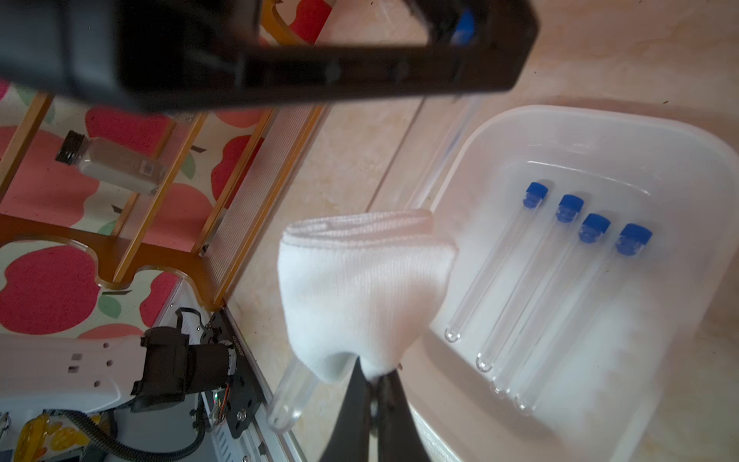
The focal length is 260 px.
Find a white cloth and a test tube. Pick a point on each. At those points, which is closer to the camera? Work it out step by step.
White cloth: pixel (363, 268), depth ≈ 8.3 cm
Test tube: pixel (517, 225), depth ≈ 24.6 cm
Depths: 8.3 < 24.6
Answer: white cloth
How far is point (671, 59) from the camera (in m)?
0.219
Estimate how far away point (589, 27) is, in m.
0.263
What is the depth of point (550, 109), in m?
0.199
